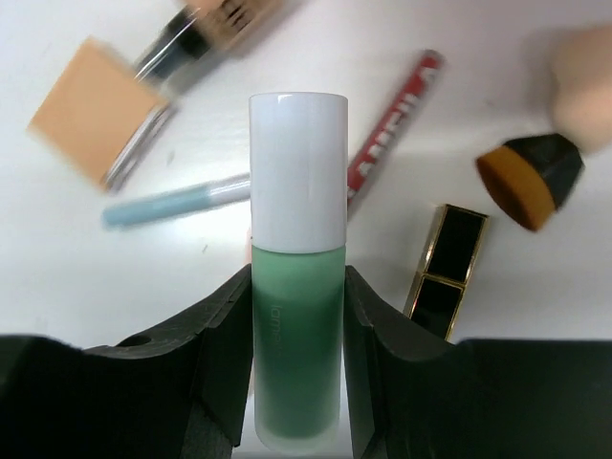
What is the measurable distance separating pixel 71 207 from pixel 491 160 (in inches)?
9.90

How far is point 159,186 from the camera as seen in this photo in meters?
0.230

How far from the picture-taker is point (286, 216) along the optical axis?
111 mm

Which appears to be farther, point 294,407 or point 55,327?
point 55,327

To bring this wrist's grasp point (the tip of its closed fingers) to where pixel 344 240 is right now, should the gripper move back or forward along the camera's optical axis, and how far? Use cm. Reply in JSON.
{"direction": "back", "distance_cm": 2.6}

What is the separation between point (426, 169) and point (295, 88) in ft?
0.289

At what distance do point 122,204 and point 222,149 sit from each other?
0.072 m

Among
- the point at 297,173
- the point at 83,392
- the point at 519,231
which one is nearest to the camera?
the point at 83,392

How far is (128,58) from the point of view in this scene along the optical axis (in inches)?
9.12

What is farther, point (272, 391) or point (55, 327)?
point (55, 327)

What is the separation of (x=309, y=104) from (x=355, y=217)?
0.114 m

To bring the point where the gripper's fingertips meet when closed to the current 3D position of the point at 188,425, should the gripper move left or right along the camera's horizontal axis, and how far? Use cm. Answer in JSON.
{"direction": "left", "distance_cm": 1.7}

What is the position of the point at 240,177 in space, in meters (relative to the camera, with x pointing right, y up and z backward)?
(-0.043, 0.029, -0.219)

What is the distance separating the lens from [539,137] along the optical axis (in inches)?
7.29

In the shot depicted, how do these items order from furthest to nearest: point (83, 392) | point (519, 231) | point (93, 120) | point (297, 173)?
point (93, 120), point (519, 231), point (297, 173), point (83, 392)

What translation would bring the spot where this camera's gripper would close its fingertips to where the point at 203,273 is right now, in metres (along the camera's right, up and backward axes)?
(-0.061, -0.009, -0.077)

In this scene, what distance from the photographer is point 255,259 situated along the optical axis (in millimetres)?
120

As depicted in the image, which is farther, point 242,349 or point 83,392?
point 242,349

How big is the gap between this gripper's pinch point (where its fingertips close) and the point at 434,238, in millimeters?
78

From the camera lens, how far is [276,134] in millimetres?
107

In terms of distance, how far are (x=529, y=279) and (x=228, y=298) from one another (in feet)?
0.555

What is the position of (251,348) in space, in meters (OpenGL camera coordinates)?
(-0.021, -0.041, -0.126)

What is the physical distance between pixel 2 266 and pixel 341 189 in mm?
254

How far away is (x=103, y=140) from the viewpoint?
0.226m

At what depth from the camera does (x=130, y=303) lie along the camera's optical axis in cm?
23.3

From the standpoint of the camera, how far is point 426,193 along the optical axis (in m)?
0.207

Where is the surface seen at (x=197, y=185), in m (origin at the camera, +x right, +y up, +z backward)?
(-0.071, 0.025, -0.226)
